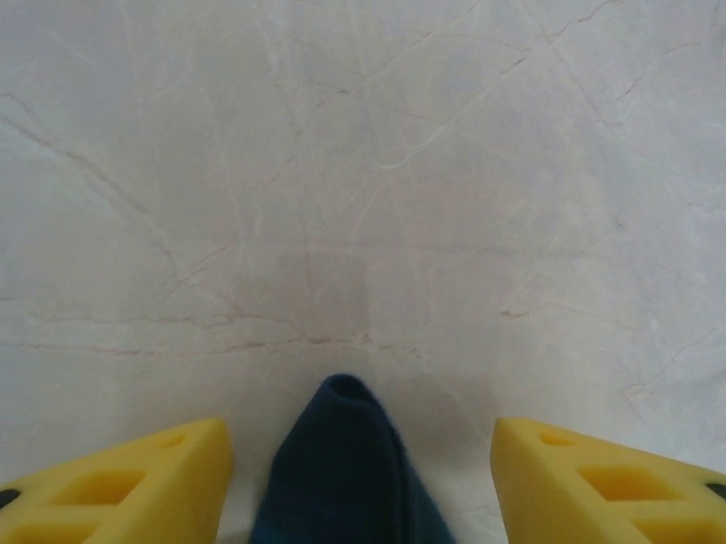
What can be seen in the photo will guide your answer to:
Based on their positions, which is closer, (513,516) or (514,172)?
(513,516)

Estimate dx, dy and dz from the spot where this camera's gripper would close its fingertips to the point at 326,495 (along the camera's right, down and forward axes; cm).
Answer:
(-0.7, 1.2, 0.1)

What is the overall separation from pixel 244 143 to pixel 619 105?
0.091 metres

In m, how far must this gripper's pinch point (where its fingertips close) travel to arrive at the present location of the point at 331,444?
0.006

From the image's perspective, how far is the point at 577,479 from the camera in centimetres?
6.5

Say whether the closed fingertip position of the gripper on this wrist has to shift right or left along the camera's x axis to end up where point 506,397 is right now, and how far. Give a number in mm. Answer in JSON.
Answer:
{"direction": "right", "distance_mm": 33}

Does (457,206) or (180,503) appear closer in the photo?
(180,503)

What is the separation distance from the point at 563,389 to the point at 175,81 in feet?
0.365

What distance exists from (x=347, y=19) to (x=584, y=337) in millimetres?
92

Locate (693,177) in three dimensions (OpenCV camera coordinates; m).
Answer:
(0.084, -0.024, 0.110)

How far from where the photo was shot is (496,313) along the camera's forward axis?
0.334 ft

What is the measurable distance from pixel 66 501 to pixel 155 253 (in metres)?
0.047

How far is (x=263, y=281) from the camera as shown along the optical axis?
0.315 ft

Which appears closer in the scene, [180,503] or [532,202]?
[180,503]

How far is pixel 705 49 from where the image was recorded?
0.367ft

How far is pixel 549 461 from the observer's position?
0.070 m

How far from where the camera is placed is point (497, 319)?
0.102 meters

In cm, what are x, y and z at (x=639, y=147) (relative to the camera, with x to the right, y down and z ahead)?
(6.9, -3.1, 10.8)

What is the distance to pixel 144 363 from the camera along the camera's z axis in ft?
0.302

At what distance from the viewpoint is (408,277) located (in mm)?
100

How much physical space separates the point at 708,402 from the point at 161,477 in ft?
0.400

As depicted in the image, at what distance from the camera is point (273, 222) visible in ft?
0.318

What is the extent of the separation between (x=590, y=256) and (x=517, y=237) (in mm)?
19

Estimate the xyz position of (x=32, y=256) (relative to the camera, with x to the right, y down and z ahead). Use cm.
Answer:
(-6.7, -0.3, 9.0)
